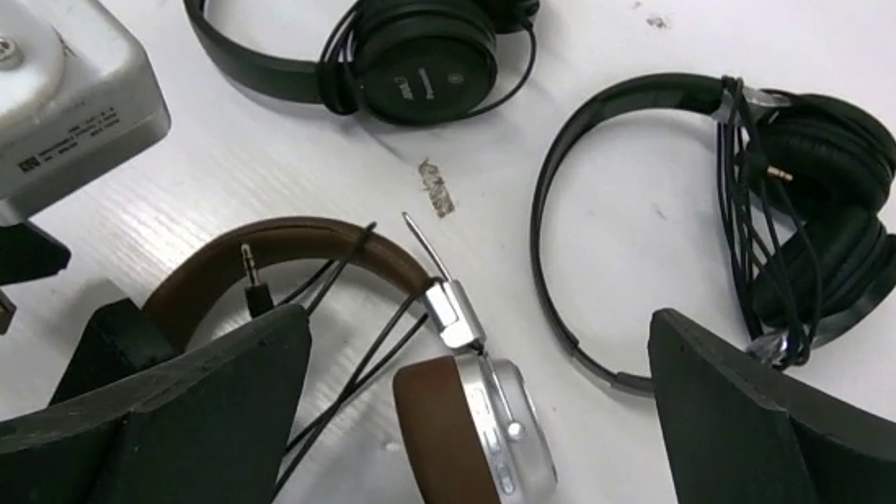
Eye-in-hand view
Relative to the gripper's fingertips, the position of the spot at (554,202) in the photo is higher.
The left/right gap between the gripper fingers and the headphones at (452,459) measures 1 centimeter to the left.
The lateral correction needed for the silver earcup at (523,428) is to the right.
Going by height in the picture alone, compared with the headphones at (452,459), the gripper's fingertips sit higher.
